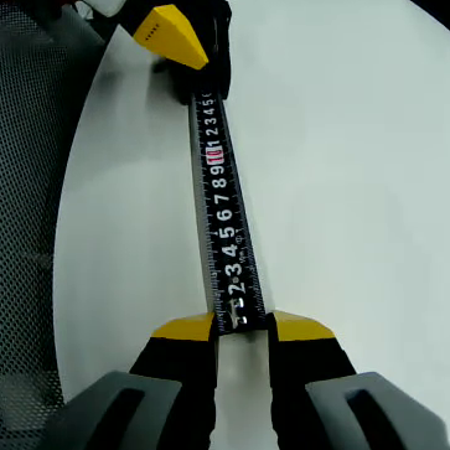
At what distance from the camera does the black tape measure appear? [m] Reply in plain English.
=> Measured from the camera, the black tape measure is 0.127m away.
Tell me the width of the black tape measure in the real world. [m] Reply in plain English.
=> The true width of the black tape measure is 0.025m.
